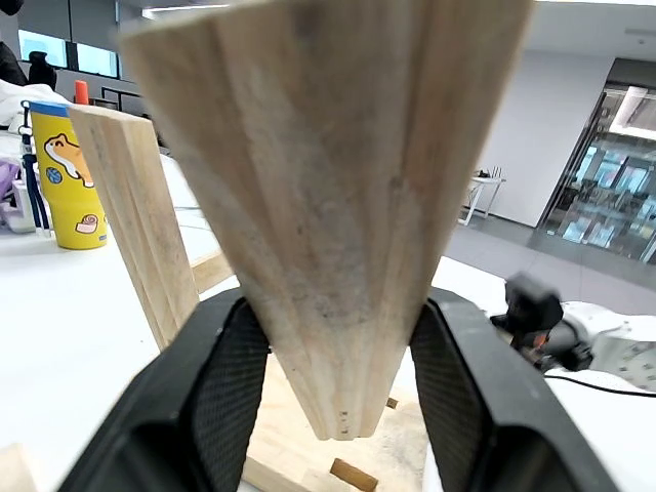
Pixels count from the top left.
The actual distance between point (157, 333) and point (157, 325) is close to 0.9 cm.
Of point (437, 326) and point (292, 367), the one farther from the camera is point (292, 367).
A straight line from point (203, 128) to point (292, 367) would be 7.2 cm long.
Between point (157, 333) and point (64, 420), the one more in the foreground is point (157, 333).
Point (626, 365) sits 32.9 cm from the camera.
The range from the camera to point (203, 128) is 4.5 cm.
